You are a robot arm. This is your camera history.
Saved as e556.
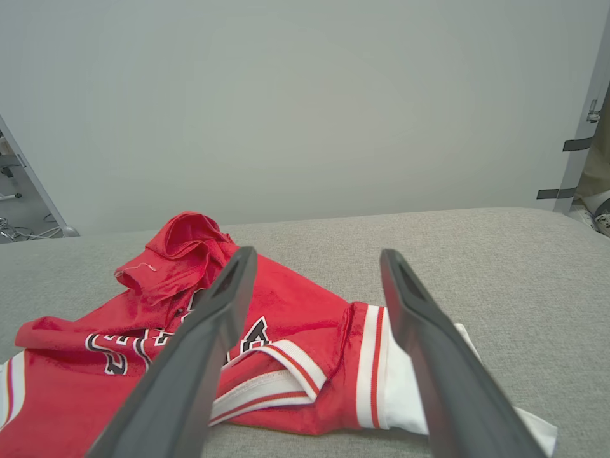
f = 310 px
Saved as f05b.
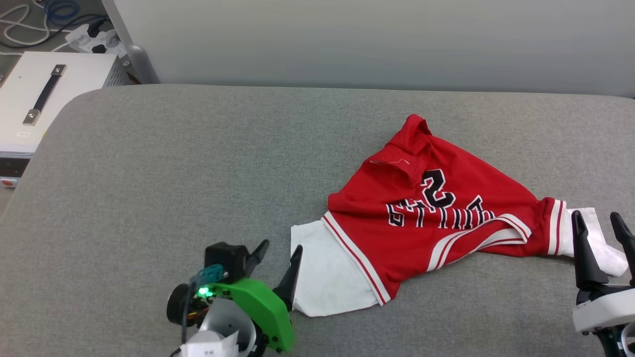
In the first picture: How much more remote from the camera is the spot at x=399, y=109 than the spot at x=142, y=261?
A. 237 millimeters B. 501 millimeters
A
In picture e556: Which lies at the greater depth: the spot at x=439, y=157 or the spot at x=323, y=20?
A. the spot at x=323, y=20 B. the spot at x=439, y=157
B
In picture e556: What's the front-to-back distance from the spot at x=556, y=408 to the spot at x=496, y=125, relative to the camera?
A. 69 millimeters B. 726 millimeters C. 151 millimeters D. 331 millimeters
D
